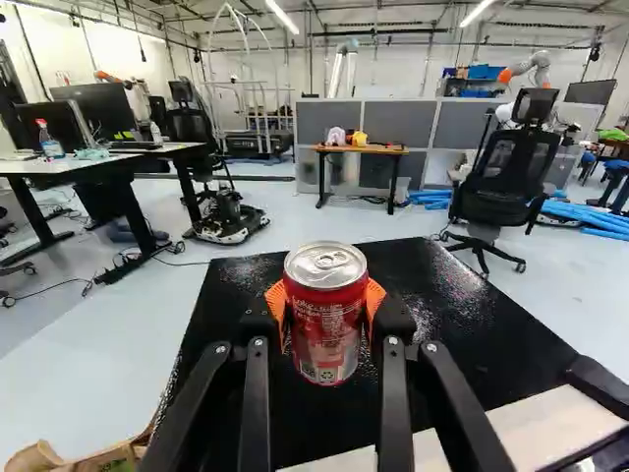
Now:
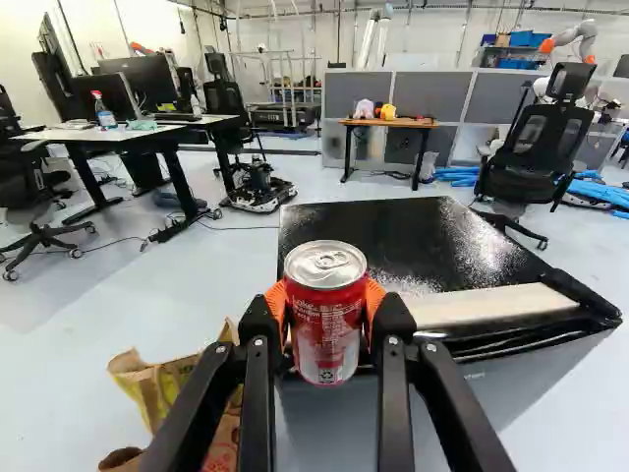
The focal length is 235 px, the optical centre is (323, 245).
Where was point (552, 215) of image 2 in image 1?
[527, 237]
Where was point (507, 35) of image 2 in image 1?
[466, 69]
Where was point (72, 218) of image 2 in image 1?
[12, 258]
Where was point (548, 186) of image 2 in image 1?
[521, 209]
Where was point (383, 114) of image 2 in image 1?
[355, 141]
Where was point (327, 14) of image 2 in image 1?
[299, 49]
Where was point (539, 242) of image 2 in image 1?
[517, 264]
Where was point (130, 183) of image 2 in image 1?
[84, 215]
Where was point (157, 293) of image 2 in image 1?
[95, 349]
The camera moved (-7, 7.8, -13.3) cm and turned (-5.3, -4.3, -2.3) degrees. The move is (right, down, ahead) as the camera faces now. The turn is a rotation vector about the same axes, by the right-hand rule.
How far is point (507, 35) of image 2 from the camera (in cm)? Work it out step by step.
In image 1: (466, 69)
Lens distortion: too large to triangulate
Depth by eye ≈ 562.7 cm
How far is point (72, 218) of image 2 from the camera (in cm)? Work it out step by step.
In image 1: (12, 258)
Lens distortion: too large to triangulate
Depth by eye ≈ 221.4 cm
